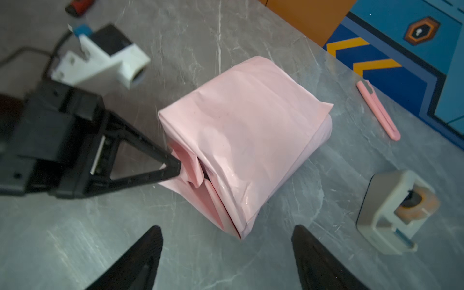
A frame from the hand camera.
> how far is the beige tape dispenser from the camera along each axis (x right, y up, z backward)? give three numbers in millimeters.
(250, -85, -234)
